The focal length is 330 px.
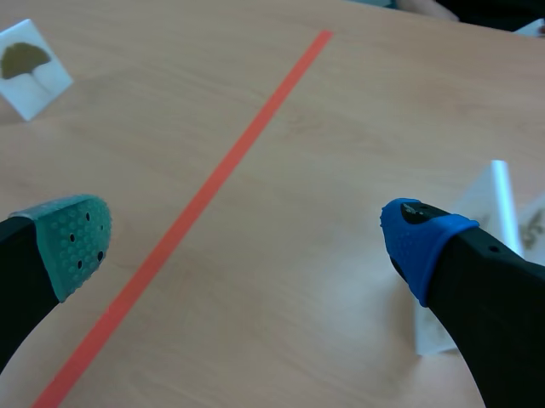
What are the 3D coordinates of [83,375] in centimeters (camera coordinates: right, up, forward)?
(-17.2, -15.4, 29.1)

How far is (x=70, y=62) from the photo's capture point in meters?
0.54

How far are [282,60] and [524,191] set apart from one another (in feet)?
1.18

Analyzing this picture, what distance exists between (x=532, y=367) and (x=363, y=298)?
0.26 m

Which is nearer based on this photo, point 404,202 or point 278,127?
point 404,202

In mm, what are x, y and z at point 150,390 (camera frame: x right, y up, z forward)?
(-109, -162, 282)

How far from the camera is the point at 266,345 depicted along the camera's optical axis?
296 mm

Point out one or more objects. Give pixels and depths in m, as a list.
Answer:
- fan-leaf card (30, 67): 0.438 m

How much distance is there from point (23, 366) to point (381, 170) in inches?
16.01

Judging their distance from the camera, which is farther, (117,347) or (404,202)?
(117,347)

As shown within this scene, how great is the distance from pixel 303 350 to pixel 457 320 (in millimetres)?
234

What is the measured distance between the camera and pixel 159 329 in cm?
30.8

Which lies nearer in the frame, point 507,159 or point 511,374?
point 511,374

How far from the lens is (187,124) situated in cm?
44.3

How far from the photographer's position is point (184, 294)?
32.4 cm

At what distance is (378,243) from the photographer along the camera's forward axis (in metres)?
0.34

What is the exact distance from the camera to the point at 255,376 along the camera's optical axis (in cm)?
28.3

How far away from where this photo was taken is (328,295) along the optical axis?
31.6 centimetres
